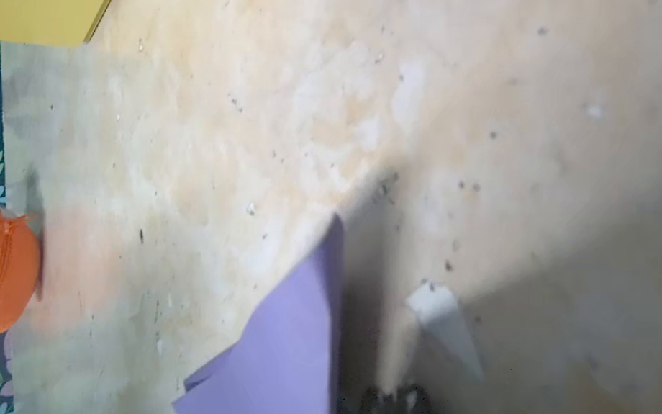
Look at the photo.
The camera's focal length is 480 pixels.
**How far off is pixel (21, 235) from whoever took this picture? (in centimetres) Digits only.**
42.4

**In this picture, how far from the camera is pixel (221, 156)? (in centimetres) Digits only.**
16.7

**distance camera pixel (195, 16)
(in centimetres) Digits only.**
17.9

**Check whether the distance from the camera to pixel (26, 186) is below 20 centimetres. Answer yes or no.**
No

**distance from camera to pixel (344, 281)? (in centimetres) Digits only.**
11.9

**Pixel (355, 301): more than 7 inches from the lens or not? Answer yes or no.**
No

